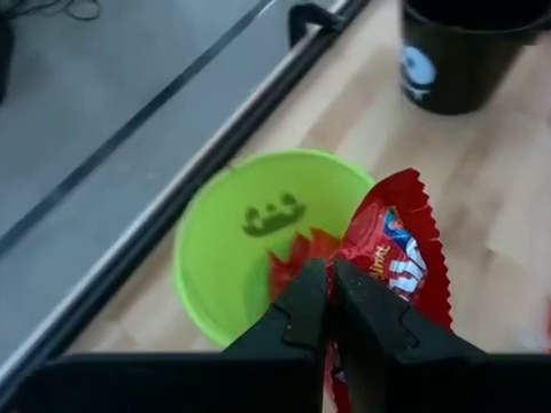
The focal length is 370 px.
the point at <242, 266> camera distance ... 33.6 cm
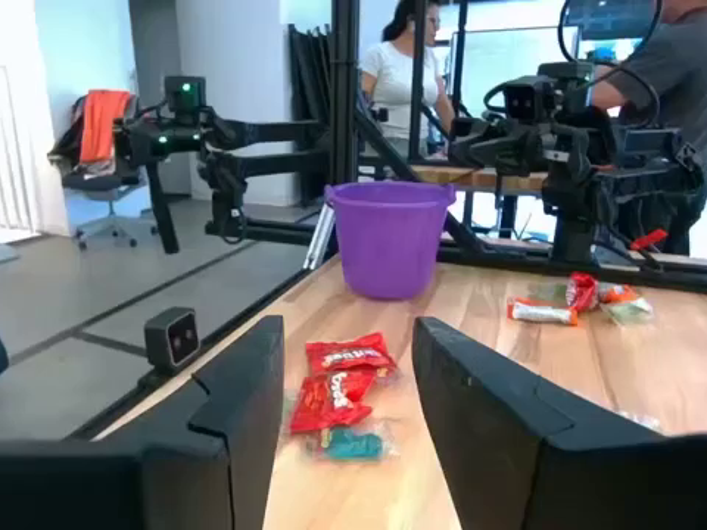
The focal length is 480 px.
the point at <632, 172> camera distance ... 70.9 cm
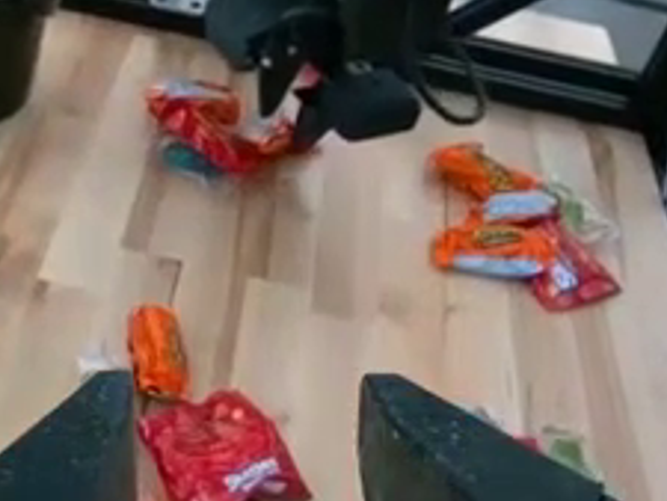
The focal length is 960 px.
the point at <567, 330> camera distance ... 67.8 cm
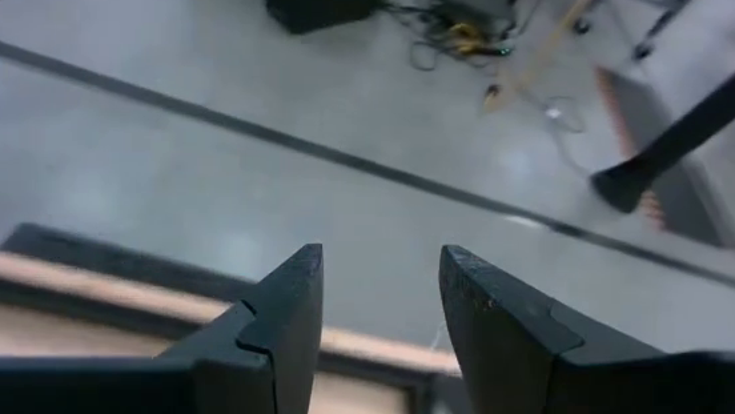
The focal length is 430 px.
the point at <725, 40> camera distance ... 412.3 cm
